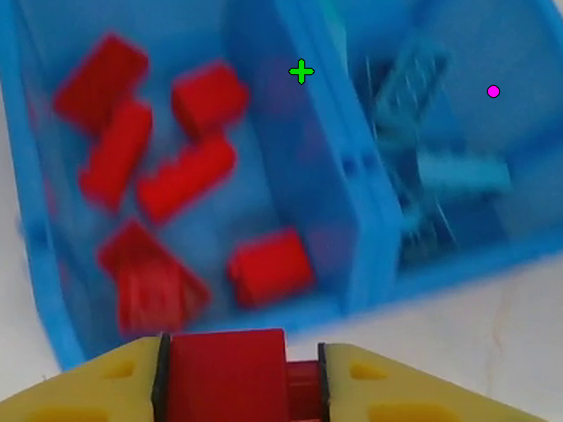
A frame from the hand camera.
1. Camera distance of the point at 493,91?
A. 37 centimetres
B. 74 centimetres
A. 37 centimetres
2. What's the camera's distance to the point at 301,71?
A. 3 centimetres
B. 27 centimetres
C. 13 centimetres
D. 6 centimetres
B. 27 centimetres
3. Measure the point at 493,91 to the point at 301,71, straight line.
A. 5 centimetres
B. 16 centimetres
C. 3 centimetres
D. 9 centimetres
B. 16 centimetres
